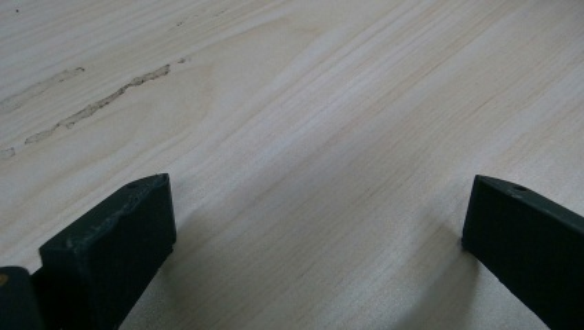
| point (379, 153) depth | 11.5 centimetres |
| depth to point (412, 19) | 14.8 centimetres |
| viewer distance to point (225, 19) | 14.6 centimetres |
